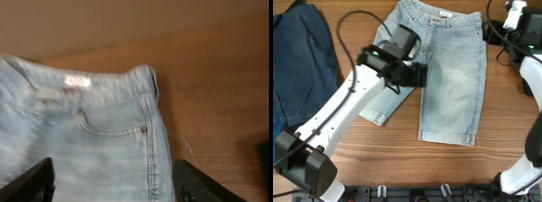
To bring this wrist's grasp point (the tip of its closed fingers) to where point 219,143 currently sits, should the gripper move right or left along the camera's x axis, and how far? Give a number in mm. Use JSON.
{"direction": "right", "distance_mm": 117}

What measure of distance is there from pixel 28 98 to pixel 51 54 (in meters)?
0.099

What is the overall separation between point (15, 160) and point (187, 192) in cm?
31.5

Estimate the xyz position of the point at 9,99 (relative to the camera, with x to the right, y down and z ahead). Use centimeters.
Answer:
(-26.0, -0.3, 35.5)

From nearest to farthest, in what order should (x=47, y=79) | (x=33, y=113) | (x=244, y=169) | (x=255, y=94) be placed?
(x=244, y=169), (x=255, y=94), (x=33, y=113), (x=47, y=79)

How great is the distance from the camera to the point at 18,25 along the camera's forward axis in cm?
28.5

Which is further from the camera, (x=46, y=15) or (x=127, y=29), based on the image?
(x=127, y=29)

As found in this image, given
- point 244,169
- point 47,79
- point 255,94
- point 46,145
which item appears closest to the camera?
point 244,169

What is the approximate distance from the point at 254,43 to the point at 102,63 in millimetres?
247

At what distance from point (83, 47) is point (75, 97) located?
0.101 m

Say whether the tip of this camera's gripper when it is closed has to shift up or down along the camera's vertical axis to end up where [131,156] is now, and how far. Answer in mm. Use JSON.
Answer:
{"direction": "down", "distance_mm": 43}

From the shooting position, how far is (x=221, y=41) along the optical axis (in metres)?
0.305

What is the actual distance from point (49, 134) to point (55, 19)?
19.1cm

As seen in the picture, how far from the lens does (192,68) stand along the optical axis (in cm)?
29.5

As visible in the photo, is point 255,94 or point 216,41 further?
point 216,41

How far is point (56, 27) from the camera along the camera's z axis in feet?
0.973

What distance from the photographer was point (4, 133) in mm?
321

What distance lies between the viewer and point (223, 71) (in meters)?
0.283

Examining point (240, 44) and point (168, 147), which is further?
point (240, 44)

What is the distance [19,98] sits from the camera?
35.0 cm

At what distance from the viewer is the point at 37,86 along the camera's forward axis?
1.160 ft

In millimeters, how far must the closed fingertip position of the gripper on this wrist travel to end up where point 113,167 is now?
172

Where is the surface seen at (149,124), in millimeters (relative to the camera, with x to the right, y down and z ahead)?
(22, 34, 271)

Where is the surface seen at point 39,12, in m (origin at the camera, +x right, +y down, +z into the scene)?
(-0.147, -0.138, 0.267)

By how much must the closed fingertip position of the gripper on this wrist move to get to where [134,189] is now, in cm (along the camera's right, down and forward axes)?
(0.8, 8.1, 14.3)

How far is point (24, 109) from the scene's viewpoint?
0.335m

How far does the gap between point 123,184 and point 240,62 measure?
0.800 feet
